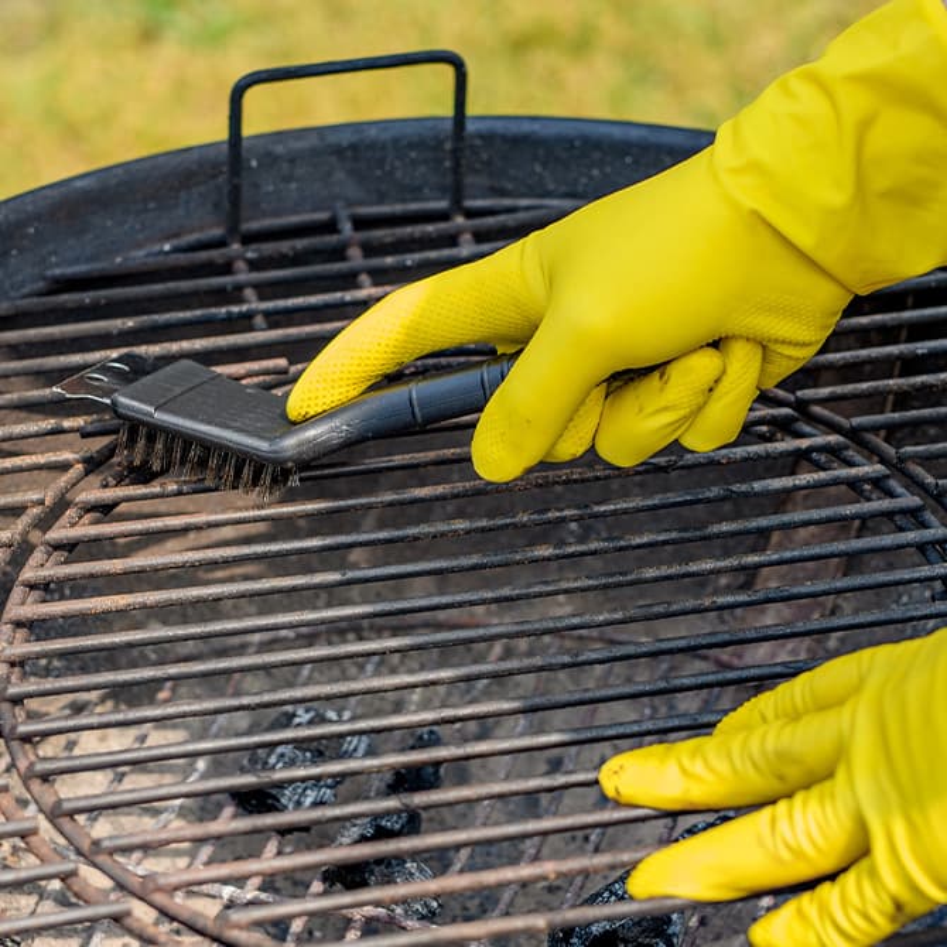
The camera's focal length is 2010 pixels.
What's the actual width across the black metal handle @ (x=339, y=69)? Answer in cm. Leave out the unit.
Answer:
9.3
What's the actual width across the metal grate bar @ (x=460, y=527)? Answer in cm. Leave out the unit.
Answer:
0.5
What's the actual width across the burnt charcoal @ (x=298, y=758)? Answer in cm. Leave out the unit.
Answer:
5.2
